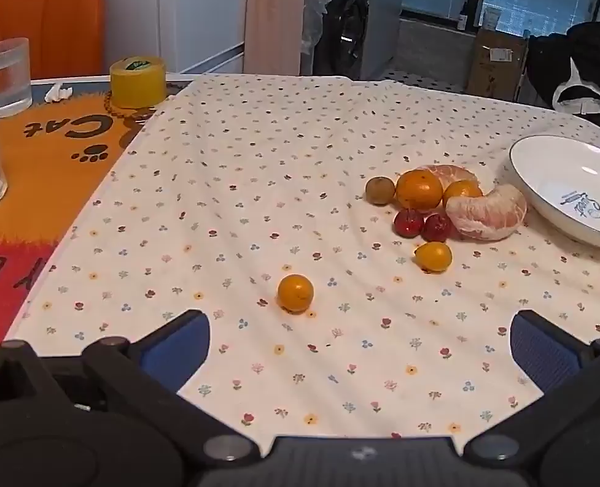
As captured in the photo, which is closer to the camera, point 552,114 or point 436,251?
point 436,251

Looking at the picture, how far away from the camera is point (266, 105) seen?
58.0cm

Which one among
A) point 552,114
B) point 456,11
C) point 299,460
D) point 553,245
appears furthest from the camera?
point 456,11

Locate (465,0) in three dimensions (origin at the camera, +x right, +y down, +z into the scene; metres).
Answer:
(1.018, -1.543, 2.472)

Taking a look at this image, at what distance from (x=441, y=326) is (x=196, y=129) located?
341mm

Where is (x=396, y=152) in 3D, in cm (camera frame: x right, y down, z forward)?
(10.7, -10.1, 49.4)

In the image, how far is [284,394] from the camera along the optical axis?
26.7 cm

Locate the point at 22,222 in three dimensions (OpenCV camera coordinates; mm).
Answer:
(-267, -14, 379)

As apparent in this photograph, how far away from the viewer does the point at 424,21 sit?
263.8cm

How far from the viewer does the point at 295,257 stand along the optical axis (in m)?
0.362

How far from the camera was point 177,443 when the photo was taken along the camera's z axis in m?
0.065

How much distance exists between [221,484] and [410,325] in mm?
266

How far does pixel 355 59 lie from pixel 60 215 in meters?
1.996

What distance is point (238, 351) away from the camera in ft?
0.953

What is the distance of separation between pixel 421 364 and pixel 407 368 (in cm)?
1.0

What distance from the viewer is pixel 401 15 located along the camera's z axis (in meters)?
2.671

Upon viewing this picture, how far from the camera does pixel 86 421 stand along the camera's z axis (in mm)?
65

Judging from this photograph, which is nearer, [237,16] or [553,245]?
[553,245]

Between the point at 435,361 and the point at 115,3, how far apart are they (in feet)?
3.718

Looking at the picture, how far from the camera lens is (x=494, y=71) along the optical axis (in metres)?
2.309

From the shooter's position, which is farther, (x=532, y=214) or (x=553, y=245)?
(x=532, y=214)

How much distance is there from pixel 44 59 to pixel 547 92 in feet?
4.695

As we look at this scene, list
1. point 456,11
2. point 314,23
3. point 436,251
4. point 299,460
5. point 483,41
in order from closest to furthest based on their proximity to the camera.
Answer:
point 299,460 < point 436,251 < point 314,23 < point 483,41 < point 456,11
